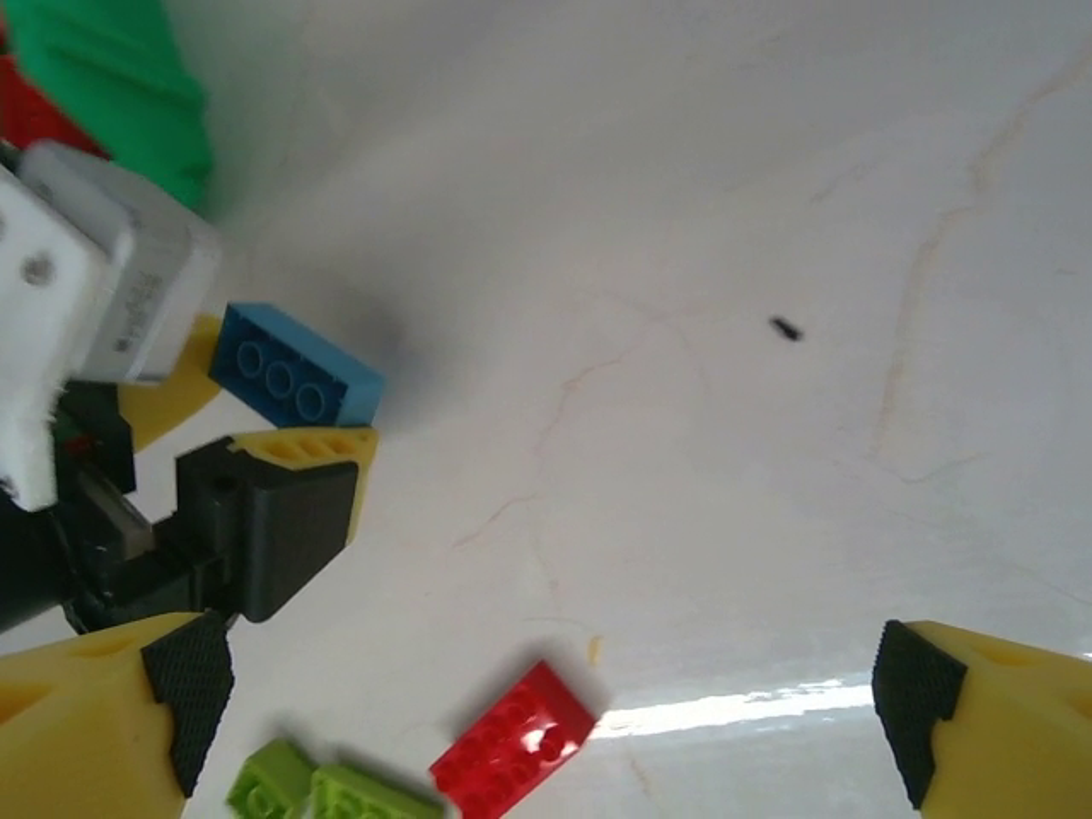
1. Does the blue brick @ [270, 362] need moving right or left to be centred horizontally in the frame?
right
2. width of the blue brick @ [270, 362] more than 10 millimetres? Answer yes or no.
yes
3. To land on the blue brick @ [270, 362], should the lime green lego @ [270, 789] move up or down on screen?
up
